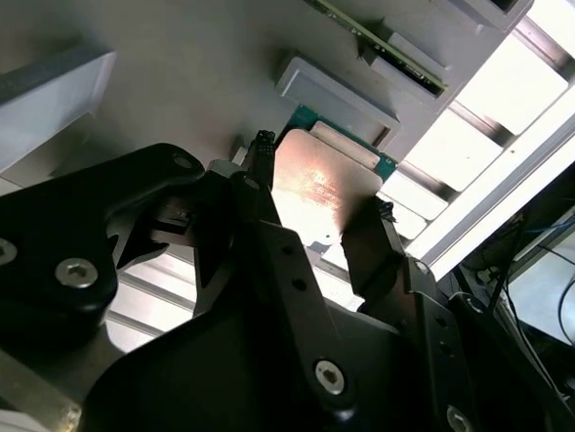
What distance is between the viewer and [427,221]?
227mm

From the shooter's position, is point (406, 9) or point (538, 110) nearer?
point (406, 9)

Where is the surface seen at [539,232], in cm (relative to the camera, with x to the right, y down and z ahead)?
(65.8, 4.2, 99.9)

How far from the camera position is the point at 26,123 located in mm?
129

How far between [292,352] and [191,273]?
0.649 feet

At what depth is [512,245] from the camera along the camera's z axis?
41.51 inches

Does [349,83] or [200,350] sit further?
[349,83]

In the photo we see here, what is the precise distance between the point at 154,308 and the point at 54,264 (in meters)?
0.220

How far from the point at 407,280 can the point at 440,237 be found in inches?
5.35

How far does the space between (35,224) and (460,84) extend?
173mm

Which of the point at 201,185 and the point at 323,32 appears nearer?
the point at 201,185

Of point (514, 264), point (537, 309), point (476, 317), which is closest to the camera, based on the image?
point (476, 317)

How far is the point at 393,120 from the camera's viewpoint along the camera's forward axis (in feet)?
0.566

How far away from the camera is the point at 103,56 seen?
16.6 cm

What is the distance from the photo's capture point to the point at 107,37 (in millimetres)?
166

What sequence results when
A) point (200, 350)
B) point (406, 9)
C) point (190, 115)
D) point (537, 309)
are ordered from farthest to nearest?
point (537, 309)
point (190, 115)
point (406, 9)
point (200, 350)

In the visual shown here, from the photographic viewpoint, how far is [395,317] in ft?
0.330

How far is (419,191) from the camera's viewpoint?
21.4 cm

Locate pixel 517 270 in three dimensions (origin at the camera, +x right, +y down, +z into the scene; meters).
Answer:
(0.708, 0.166, 1.178)

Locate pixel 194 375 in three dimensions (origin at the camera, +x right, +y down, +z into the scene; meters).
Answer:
(-0.015, 0.025, 0.062)

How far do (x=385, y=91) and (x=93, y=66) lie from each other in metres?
0.126

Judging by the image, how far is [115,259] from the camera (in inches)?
3.60

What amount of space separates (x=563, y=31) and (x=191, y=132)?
6.88 inches
